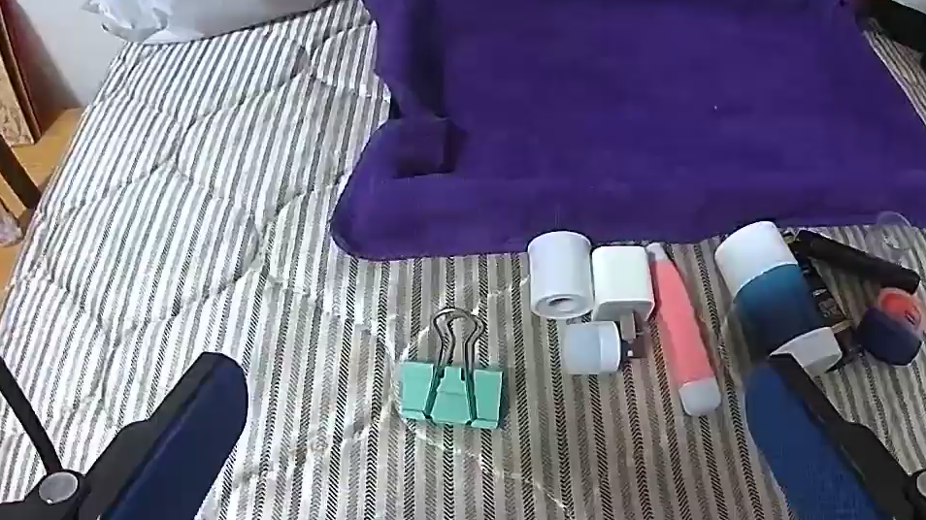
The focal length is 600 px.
Tell me whether the purple towel at <612, 103> is left or right of the binder clip in the image.
right
Would a 1 cm gap between the fingers be wide enough for the white tape roll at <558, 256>? Write 1 for yes and 0 for no.
0
Camera directions only: what left/right, up/down and forward/back move takes the purple towel at <612, 103> to the white tape roll at <558, 256>? Report lengths in centimetres. Positive means right and up and forward.
-4.3, -8.2, -9.5
To reach the binder clip, which vertical direction in the picture must the purple towel at <612, 103> travel?
down
From the camera's point of view, does the purple towel at <612, 103> need to move closer or farther to get to the binder clip?
closer
